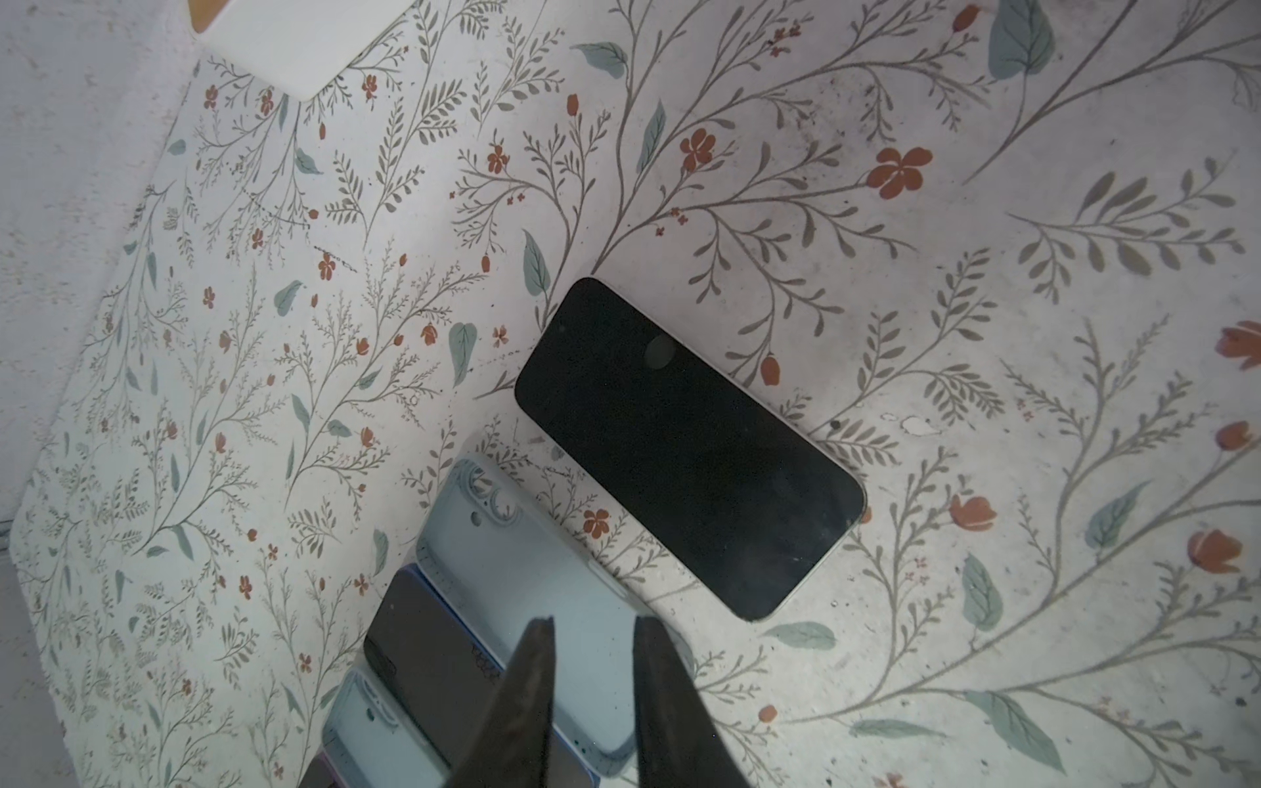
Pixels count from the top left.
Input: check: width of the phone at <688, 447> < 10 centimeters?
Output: Yep.
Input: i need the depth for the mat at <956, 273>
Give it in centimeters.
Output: 15.4 centimeters.
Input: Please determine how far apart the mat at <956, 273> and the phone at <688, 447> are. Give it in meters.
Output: 0.111 meters.
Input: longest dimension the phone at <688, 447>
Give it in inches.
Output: 5.8 inches.
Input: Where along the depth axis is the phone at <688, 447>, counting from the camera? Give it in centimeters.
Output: 18.7 centimeters.
